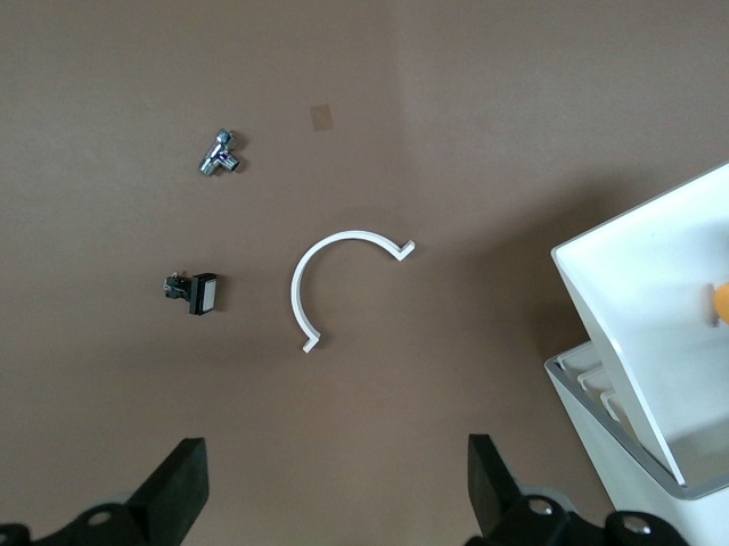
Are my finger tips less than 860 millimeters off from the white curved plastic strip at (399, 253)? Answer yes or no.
Yes.
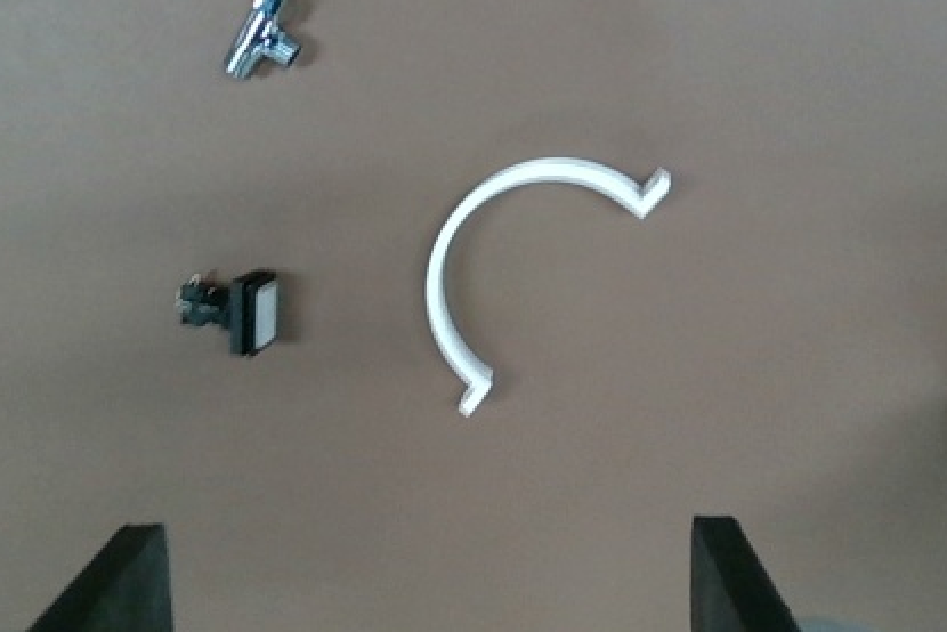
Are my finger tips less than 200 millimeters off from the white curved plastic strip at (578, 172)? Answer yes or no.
No.
